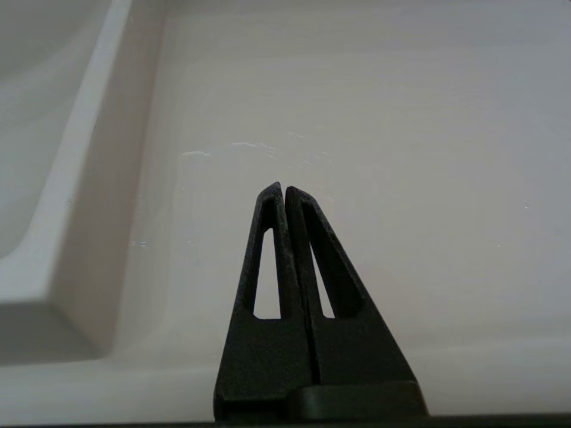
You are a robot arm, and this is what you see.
The estimated depth of the counter @ column 413, row 148 from the camera is 26.4 centimetres.
The distance from the camera to the point at column 476, row 244 comes out to 22.0 centimetres.
Looking through the camera, the point at column 135, row 377 is about 17.1 centimetres away.
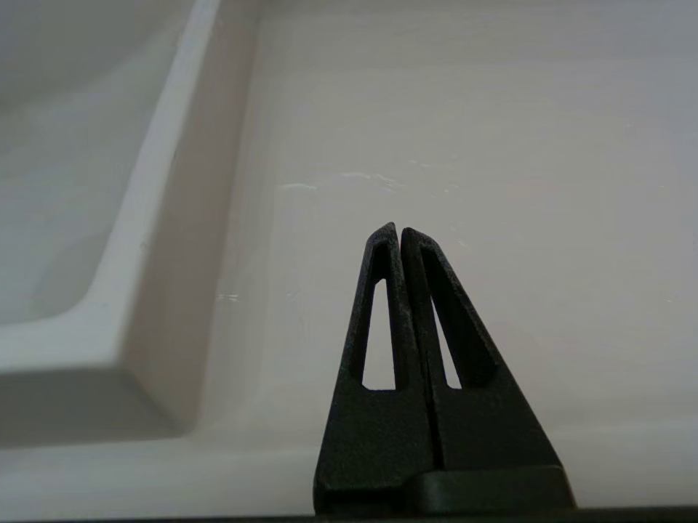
The estimated depth of the counter @ column 520, row 182 from the camera is 25.6 centimetres.
The distance from the camera to the point at column 188, row 359 comes out to 18.9 centimetres.
Looking through the camera, the point at column 225, row 278 is about 23.1 centimetres away.
